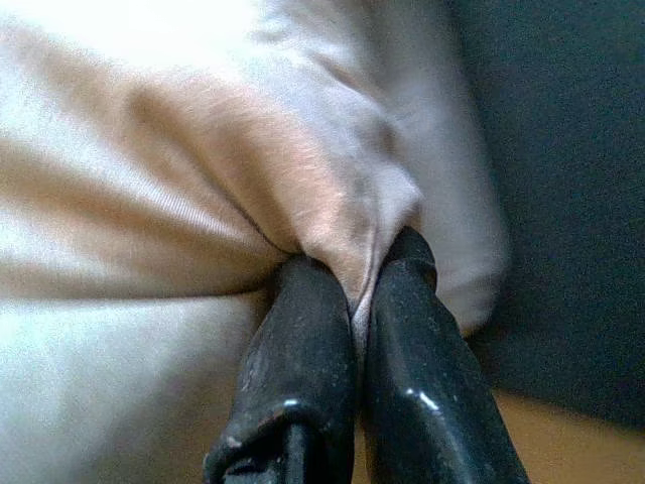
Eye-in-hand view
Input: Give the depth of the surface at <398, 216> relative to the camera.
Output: 8.0 cm
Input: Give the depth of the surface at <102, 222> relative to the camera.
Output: 7.9 cm
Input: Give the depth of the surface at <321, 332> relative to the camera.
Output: 6.1 cm
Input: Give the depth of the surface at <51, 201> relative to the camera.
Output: 7.9 cm
